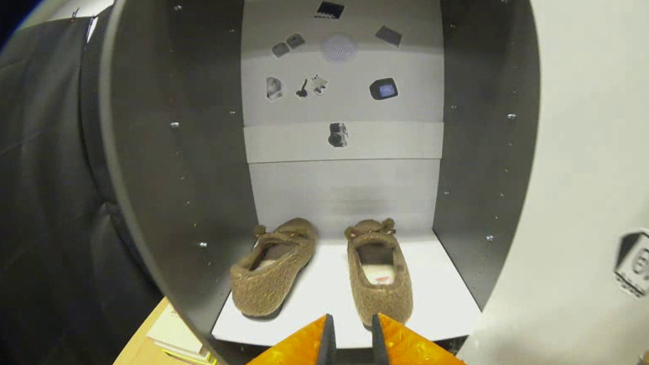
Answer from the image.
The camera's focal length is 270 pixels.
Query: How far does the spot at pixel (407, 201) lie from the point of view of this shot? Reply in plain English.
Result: It's about 0.495 metres away.
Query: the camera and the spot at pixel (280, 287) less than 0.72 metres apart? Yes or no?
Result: yes
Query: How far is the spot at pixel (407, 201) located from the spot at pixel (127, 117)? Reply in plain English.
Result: About 0.460 metres, straight-line.
